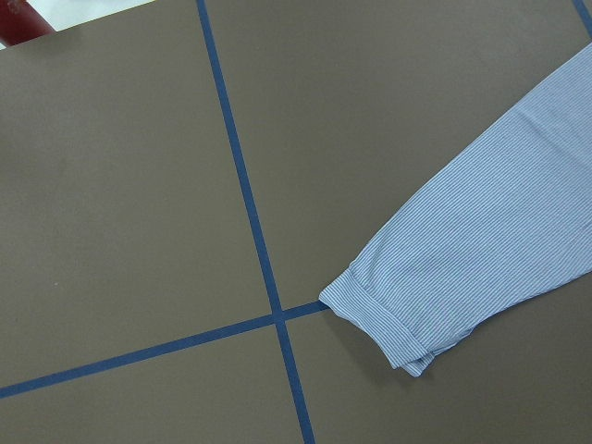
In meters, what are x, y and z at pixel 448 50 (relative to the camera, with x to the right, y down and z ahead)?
(0.164, -0.189, 0.465)

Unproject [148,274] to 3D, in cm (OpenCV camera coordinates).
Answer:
(-15.2, 5.1, 44.3)

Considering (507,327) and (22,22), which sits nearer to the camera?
(507,327)

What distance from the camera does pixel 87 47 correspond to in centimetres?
51.2

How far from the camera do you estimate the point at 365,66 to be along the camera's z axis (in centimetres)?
47.1

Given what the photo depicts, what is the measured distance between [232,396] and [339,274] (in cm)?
15.4

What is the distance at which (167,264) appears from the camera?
1.454ft

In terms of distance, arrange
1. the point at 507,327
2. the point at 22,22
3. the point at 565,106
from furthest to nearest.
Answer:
the point at 22,22
the point at 565,106
the point at 507,327

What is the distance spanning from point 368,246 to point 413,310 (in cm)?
7.3

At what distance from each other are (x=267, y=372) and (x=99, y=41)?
42.8 cm

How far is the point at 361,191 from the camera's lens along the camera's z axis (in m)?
0.441

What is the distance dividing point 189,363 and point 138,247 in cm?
13.1

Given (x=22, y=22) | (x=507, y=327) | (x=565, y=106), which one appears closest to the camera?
(x=507, y=327)

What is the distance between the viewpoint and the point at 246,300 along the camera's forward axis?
0.427 m

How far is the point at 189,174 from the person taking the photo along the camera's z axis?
463mm

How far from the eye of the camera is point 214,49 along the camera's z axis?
49.4 centimetres

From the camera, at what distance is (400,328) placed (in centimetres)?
39.0

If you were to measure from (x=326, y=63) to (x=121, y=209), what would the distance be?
10.78 inches

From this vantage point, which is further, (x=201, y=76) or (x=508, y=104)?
(x=201, y=76)

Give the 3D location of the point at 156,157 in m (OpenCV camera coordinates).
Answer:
(-0.153, -0.073, 0.471)

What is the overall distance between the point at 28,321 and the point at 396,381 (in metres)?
0.376

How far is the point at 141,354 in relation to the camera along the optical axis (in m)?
0.426

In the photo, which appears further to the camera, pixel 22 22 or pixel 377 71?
pixel 22 22
